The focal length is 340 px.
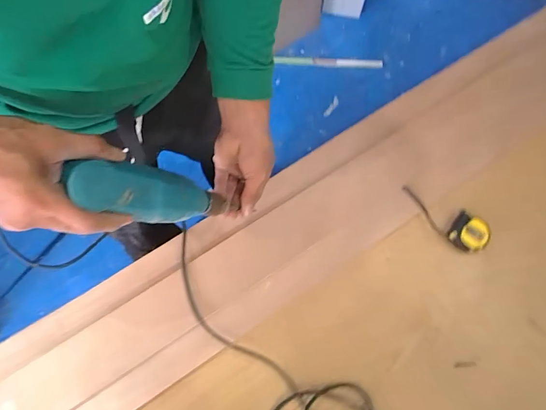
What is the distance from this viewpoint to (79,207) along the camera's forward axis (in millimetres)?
300

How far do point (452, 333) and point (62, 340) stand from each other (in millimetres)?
718

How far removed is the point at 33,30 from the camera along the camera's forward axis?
0.229 metres

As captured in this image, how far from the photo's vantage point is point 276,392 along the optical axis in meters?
0.599

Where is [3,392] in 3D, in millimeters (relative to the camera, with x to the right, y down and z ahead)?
(-440, 306, 560)

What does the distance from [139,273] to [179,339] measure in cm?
14.4

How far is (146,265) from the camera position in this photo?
643mm

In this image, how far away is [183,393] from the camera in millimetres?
626

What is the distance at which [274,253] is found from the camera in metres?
0.717

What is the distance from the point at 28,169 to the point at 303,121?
1285 mm

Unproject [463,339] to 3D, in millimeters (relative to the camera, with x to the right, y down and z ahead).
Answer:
(365, 258, 658)

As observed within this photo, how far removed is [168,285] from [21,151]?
0.385 metres

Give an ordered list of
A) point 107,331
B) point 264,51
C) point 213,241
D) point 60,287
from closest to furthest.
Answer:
point 264,51, point 107,331, point 213,241, point 60,287

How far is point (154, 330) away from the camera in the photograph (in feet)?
1.936

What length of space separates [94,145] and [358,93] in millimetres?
1338

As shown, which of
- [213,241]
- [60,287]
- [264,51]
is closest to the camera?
[264,51]

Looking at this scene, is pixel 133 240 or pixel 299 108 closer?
pixel 133 240

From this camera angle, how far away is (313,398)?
1.959 feet

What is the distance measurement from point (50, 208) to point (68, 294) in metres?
1.125

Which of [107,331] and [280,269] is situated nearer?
[107,331]

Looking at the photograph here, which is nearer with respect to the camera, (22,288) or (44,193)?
(44,193)

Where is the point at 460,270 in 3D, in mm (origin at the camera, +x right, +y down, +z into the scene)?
(363, 128, 664)

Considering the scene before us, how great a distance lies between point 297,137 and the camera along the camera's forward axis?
1464mm
